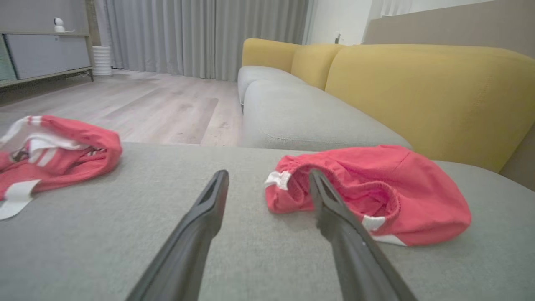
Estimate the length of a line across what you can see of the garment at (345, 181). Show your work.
Real span: about 23.7 cm
Edges: (278, 163), (470, 215)
Apparent span = sqrt((470 - 278)^2 + (215 - 163)^2) = 199 px
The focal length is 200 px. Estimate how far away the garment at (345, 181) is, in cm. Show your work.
Distance = focal length * real span / apparent span = 200 * 23.7 / 199 = 23.8 cm
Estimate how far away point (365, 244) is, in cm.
6.5
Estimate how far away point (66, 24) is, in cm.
215.3
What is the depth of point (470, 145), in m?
0.621
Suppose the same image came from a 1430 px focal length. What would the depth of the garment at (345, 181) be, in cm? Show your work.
Distance = focal length * real span / apparent span = 1430 * 23.7 / 199 = 170.3 cm
